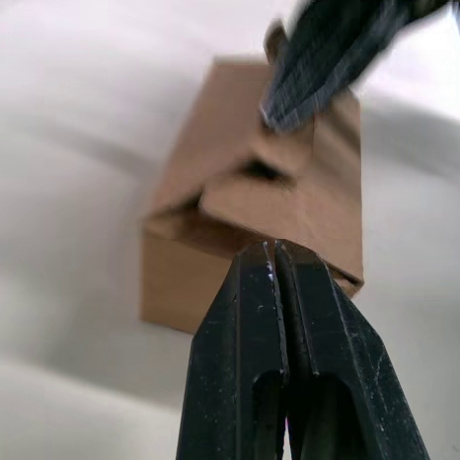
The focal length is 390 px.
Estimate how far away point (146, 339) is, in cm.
14.7
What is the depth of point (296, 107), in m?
0.121
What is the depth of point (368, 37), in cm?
12.5
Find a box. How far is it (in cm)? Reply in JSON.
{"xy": [241, 184], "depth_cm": 11.4}
